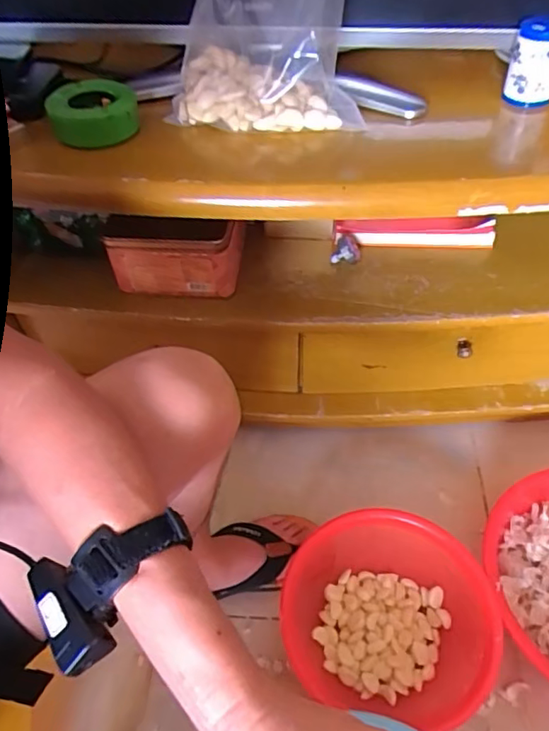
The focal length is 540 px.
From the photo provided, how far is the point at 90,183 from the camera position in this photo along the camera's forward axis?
583 millimetres

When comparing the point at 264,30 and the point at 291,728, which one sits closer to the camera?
the point at 291,728

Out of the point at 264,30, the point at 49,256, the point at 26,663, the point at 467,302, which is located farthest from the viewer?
the point at 49,256

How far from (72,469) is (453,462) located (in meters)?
0.733

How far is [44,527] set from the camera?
422 millimetres

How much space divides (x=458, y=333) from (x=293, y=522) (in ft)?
1.241

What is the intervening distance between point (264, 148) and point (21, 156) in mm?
279

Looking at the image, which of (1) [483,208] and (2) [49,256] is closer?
(1) [483,208]

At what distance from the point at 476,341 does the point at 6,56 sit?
77.9 cm

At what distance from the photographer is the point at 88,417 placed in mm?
348

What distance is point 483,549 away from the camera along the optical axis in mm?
797

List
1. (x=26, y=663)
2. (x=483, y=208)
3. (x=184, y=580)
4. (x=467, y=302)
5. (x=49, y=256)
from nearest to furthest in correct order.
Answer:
(x=184, y=580), (x=26, y=663), (x=483, y=208), (x=467, y=302), (x=49, y=256)

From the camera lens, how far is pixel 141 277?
762 mm

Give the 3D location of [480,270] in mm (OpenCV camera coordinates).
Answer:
(311, -143, 814)

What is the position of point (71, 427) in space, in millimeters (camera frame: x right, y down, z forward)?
(-129, 40, 345)

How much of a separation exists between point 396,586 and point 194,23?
2.630 ft

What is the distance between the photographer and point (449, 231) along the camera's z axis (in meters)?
0.811

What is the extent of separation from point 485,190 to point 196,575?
45.8cm

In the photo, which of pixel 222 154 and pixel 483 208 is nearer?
pixel 483 208

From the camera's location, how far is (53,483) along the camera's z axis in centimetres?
34.3

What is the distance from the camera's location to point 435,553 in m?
0.737

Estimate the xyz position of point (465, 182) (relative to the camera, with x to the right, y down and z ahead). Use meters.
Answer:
(0.194, -0.186, 0.550)

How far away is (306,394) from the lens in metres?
0.892
